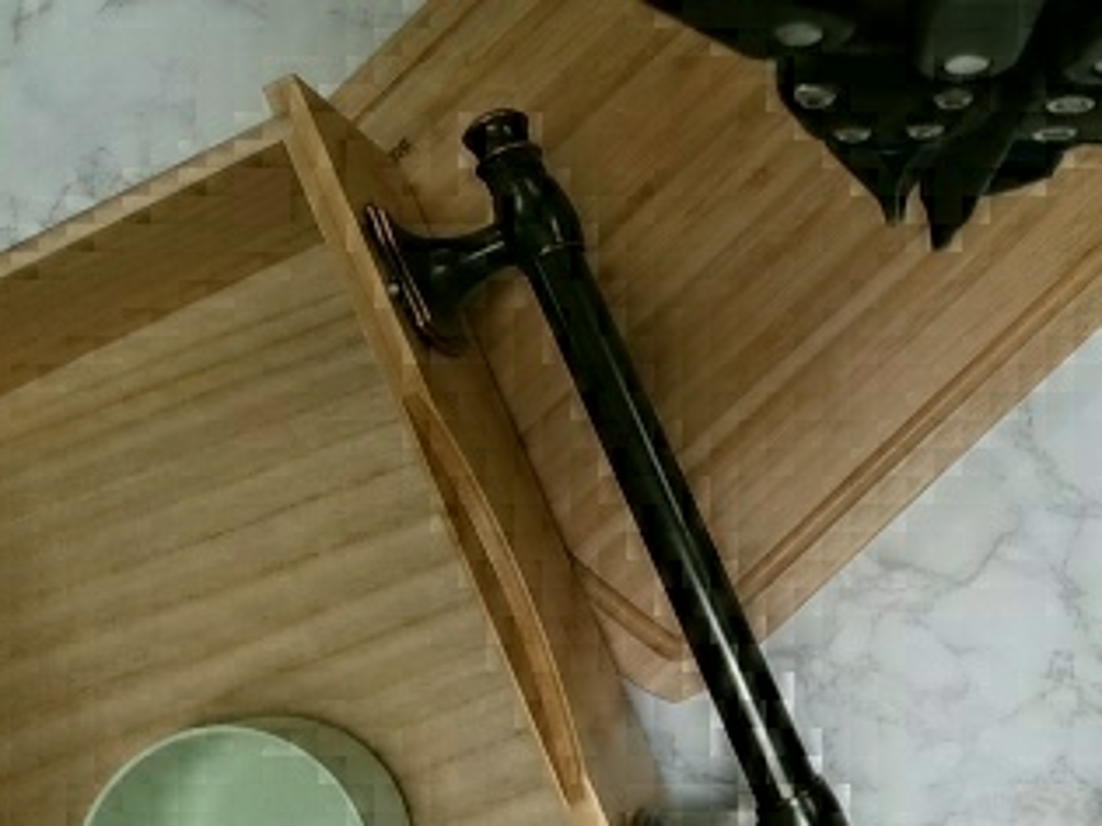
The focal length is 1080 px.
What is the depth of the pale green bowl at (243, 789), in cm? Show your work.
Actual size ≈ 10.5 cm
Edges: (110, 777), (393, 777)
Apparent size = 393 - 110 = 283 px
Distance = focal length × actual size / apparent size = 1080 × 10.5 / 283 = 40.1 cm
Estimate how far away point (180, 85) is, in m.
0.47
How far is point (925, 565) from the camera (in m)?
0.45
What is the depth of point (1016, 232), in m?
0.44
